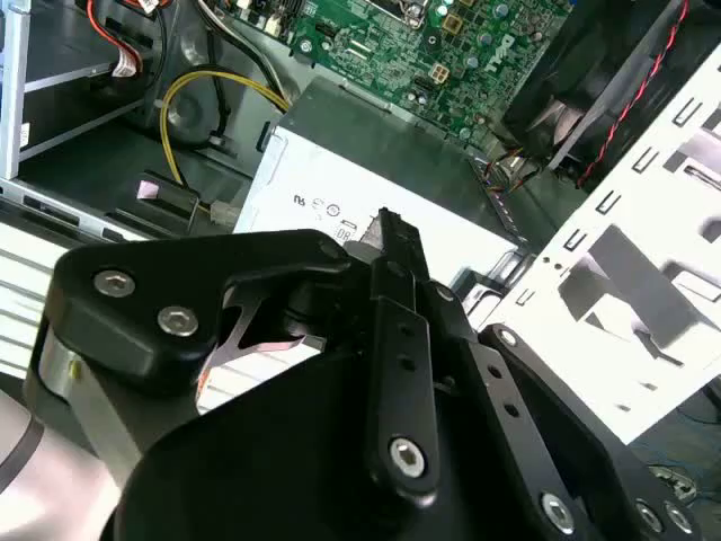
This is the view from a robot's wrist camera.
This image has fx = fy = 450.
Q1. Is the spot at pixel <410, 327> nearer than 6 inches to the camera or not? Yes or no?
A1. Yes.

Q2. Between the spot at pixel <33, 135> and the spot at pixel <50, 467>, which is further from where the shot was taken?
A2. spot at pixel <50, 467>

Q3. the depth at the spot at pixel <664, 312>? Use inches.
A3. 11.4

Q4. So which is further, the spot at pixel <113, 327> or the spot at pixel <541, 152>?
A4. spot at pixel <541, 152>

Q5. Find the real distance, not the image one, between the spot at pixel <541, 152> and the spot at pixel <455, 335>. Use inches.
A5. 6.4

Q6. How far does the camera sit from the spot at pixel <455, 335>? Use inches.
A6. 4.3

